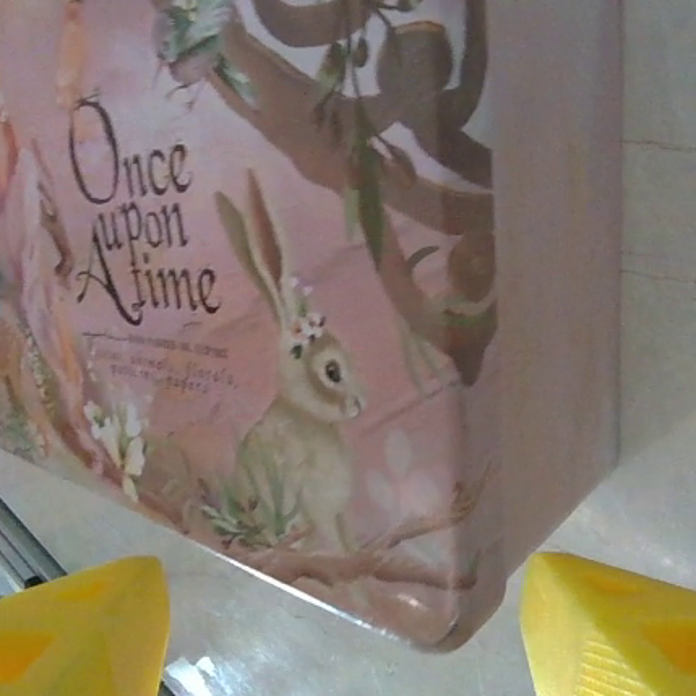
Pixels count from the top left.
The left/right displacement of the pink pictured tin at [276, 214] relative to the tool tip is 1.3cm left.
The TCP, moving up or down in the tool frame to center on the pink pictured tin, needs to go 4.0cm up.
